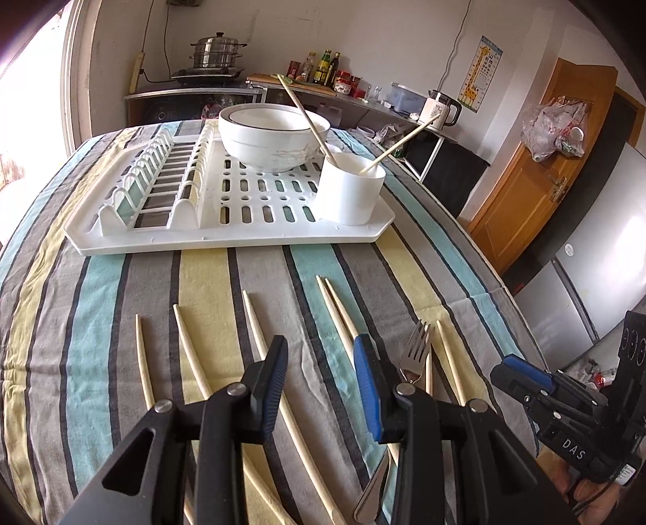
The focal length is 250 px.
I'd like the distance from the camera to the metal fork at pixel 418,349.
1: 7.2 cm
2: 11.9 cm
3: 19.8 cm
3
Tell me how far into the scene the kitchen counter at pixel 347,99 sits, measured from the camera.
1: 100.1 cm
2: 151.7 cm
1
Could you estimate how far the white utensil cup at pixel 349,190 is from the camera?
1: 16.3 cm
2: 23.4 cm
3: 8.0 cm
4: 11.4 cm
2
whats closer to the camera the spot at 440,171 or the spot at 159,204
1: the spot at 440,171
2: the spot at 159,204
2
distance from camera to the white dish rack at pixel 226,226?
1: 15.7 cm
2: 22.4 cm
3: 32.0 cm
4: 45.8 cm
2
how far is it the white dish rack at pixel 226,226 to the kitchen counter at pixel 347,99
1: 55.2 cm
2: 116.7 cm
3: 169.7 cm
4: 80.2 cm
2
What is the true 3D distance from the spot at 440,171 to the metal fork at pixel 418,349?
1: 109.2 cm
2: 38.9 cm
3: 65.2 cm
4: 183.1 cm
4
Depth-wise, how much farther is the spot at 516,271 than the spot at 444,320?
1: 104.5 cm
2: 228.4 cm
1
